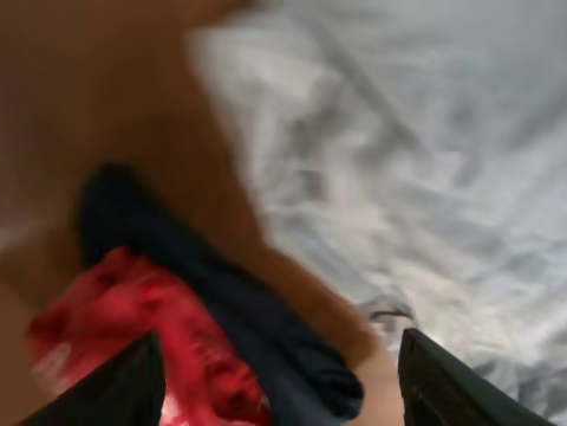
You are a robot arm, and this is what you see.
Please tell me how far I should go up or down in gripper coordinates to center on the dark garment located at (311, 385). down: 158 millimetres
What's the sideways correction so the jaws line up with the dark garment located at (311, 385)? right: 19 millimetres
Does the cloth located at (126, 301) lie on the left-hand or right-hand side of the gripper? left
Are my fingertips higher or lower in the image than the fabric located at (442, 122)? lower
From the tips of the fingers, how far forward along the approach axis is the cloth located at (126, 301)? 140 millimetres
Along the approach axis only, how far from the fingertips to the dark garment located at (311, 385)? 121 millimetres
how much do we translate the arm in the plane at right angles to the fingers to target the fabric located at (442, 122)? right: 69 millimetres, then up: 34 millimetres
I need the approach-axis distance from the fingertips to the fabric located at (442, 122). 97 millimetres
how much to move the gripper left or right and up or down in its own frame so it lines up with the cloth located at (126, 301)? left: 109 millimetres, then down: 99 millimetres
